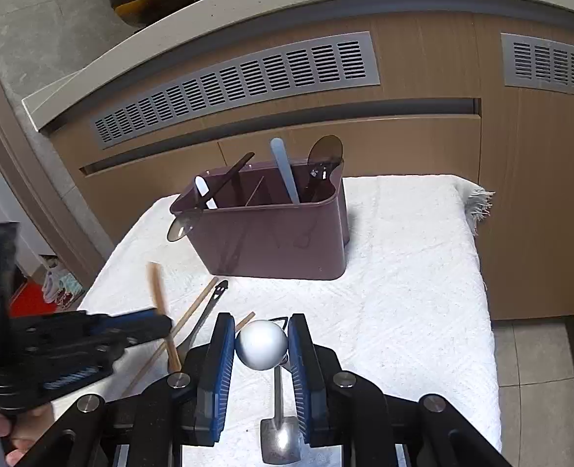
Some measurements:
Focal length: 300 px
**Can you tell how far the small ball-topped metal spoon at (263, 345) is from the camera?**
102mm

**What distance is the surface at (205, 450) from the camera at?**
203mm

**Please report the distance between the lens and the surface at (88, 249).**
733mm

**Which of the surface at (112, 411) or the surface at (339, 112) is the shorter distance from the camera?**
The surface at (112, 411)

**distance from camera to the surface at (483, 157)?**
389mm

